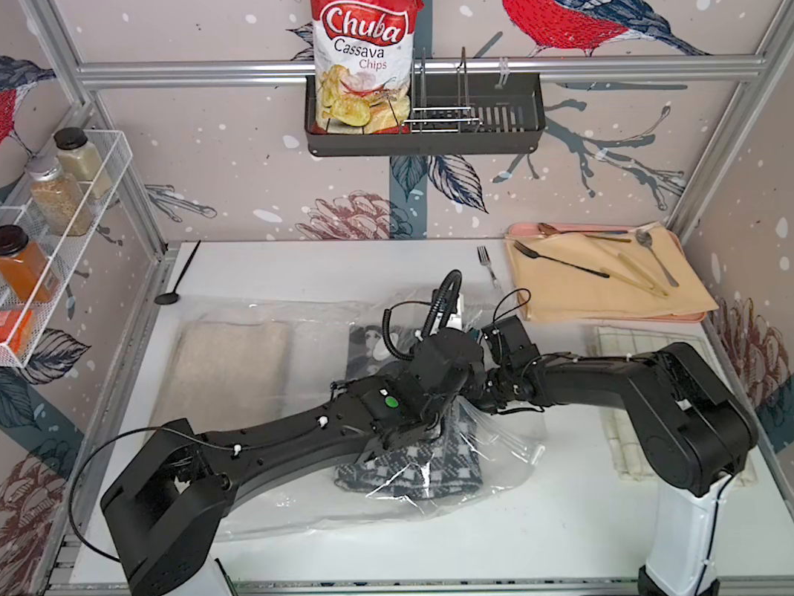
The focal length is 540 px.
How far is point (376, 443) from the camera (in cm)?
56.5
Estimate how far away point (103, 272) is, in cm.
108.8
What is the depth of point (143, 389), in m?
1.01
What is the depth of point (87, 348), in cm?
101.4
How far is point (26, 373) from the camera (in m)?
0.85
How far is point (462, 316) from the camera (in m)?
0.73
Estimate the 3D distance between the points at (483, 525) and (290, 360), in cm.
44.9
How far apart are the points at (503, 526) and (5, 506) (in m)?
0.75
